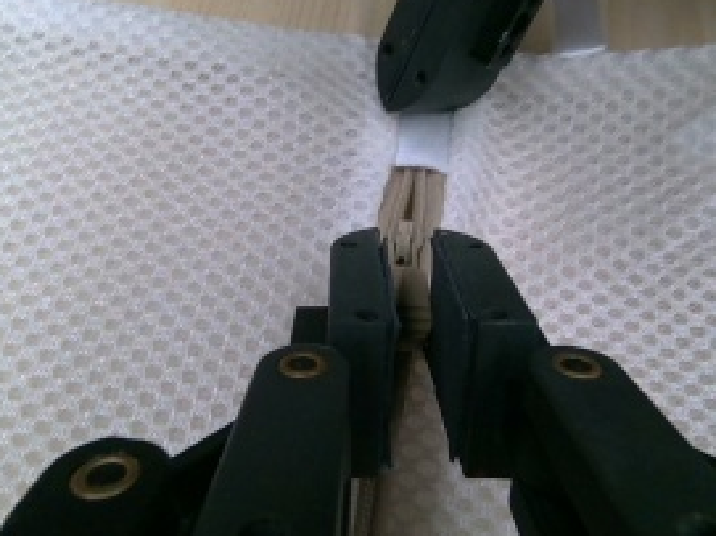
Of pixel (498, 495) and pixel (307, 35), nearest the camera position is pixel (498, 495).
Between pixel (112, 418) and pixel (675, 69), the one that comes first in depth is pixel (112, 418).
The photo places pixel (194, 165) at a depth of 12.9 cm.
